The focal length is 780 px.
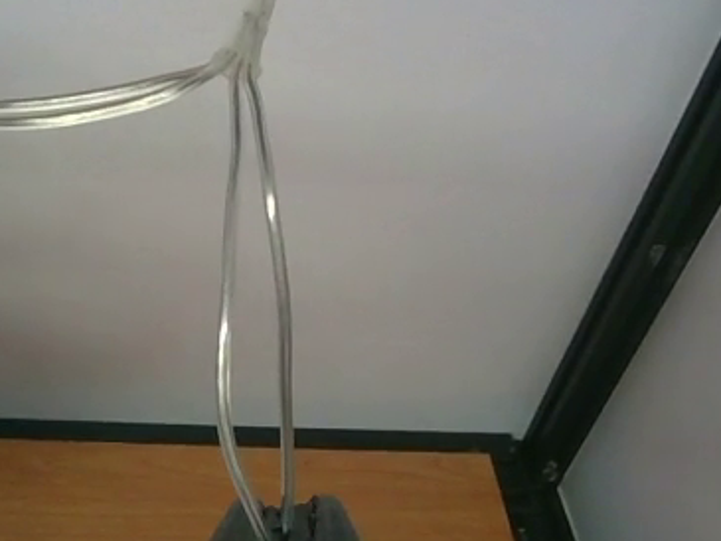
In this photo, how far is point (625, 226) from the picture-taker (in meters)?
0.496

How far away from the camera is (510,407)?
60.0cm

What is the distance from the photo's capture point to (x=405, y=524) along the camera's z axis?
52.4 cm

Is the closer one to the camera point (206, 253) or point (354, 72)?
point (354, 72)

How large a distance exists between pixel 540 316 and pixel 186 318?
238 millimetres

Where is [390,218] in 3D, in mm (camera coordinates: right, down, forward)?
(17, -31, 467)

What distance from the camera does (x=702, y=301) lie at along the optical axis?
0.470 metres

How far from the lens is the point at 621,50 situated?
0.417m

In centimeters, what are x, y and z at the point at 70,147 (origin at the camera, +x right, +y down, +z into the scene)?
(-15.8, -6.7, 40.6)

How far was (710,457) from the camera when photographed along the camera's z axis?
45.5cm

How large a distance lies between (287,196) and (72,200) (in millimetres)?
124

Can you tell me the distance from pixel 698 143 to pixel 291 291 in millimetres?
248

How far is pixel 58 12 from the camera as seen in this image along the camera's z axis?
1.179 feet

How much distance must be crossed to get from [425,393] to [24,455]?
287 mm

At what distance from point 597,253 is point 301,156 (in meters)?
0.206

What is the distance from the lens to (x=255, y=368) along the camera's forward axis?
538 millimetres

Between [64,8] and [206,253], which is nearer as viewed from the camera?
[64,8]

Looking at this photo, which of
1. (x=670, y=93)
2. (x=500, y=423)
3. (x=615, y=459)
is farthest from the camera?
(x=500, y=423)

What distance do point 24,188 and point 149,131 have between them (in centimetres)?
8.2

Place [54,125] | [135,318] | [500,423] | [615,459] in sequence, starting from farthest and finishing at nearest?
[500,423] > [615,459] > [135,318] > [54,125]

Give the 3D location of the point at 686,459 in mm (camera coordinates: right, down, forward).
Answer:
(191, 111, 477)

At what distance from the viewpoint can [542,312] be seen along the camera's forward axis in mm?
538

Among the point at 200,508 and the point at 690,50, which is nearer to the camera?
the point at 690,50
